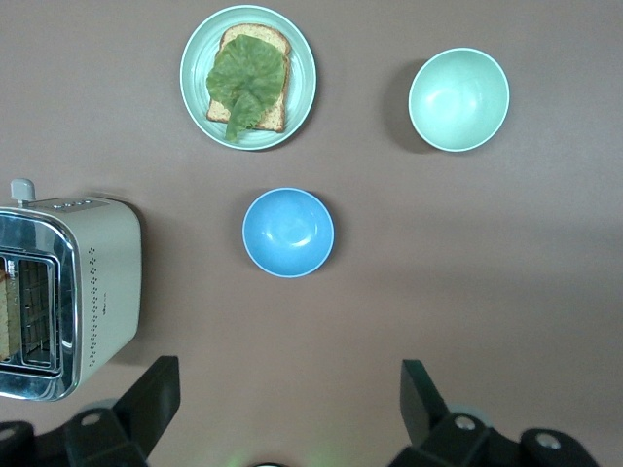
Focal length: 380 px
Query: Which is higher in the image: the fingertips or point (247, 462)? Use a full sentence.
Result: The fingertips are higher in the image.
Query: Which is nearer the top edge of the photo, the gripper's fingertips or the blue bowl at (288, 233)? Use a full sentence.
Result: The blue bowl at (288, 233) is nearer the top of the photo than the gripper's fingertips.
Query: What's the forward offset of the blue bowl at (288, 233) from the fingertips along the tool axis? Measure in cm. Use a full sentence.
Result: Projected onto the approach axis, the distance from the fingertips to the blue bowl at (288, 233) comes to 43.9cm.
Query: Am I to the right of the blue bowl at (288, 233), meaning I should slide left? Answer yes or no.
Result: yes
